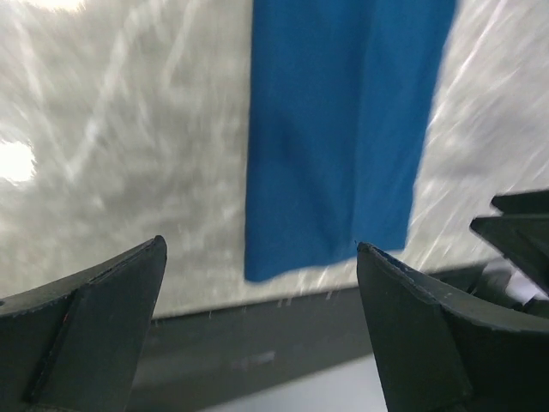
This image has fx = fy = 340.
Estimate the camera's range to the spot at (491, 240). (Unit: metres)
0.279 meters.
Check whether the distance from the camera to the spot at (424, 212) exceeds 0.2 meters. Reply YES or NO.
YES.
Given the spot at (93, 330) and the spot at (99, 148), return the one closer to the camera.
The spot at (93, 330).
